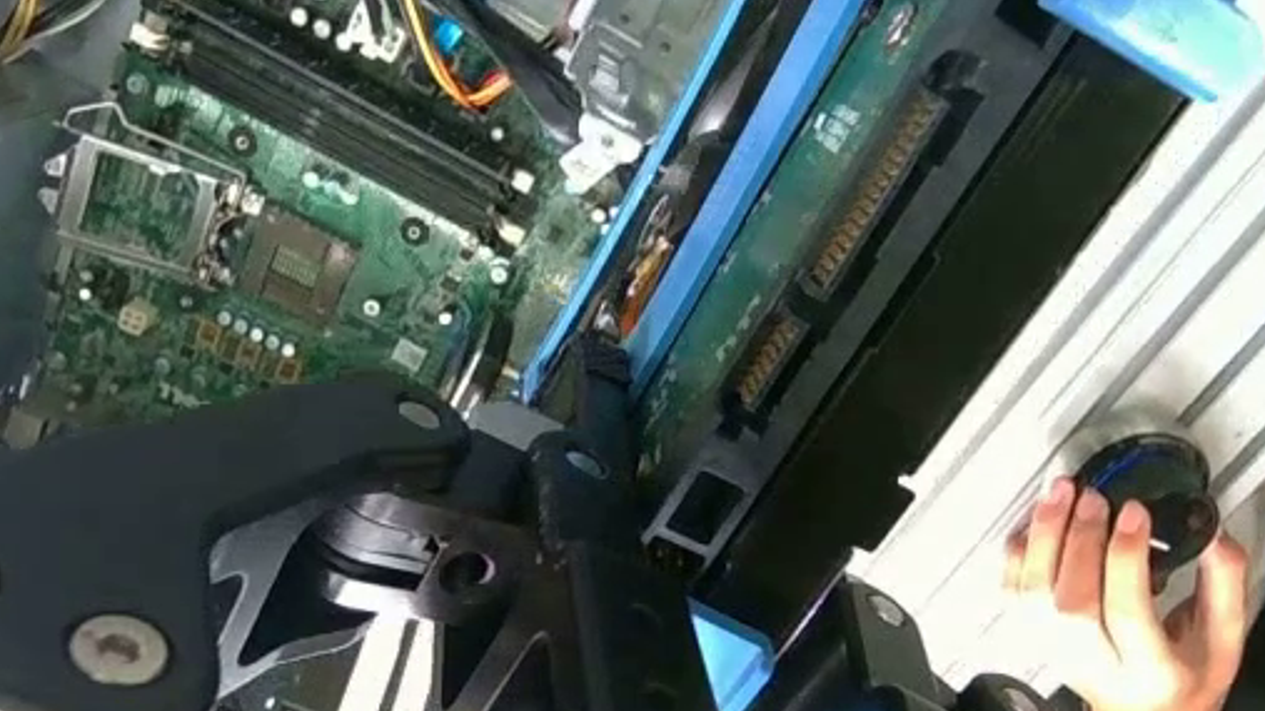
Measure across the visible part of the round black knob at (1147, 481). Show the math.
Actual size ≈ 6.0 cm
Edges: (1115, 439), (1200, 550)
Size in the image = √((1200 - 1115)² + (550 - 439)²) = 140 px
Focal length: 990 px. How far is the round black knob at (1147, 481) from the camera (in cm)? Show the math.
Depth = focal length · actual size / size in the image = 990 · 6.0 / 140 = 42.4 cm
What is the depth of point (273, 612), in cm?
10.4
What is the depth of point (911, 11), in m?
0.110
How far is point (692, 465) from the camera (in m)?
0.116
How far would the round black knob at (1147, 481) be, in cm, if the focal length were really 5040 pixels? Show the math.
Depth = focal length · actual size / size in the image = 5040 · 6.0 / 140 = 216.0 cm
